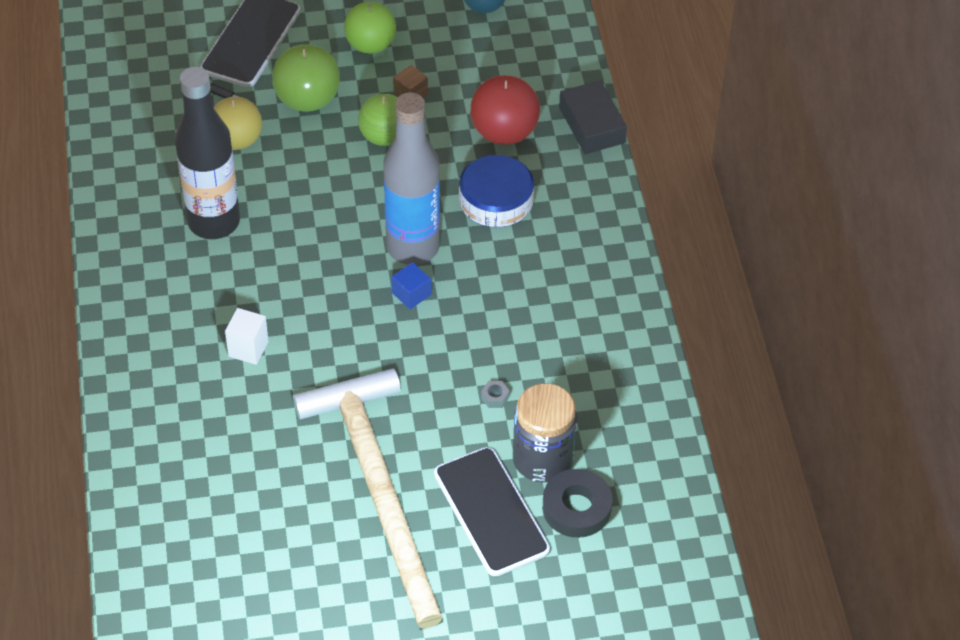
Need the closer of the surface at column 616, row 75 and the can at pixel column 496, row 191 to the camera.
Pretty sure it's the can at pixel column 496, row 191.
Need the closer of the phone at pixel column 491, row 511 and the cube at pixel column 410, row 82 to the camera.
Pretty sure it's the phone.
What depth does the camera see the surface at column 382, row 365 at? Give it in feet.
7.5 feet or so.
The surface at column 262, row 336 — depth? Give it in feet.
7.5 feet.
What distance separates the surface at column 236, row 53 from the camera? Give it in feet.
The depth is 8.4 feet.
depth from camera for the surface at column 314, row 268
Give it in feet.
7.8 feet.
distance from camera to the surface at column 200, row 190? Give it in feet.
The surface at column 200, row 190 sits about 7.7 feet away.
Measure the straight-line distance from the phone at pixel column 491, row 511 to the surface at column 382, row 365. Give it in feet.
roughly 0.7 feet
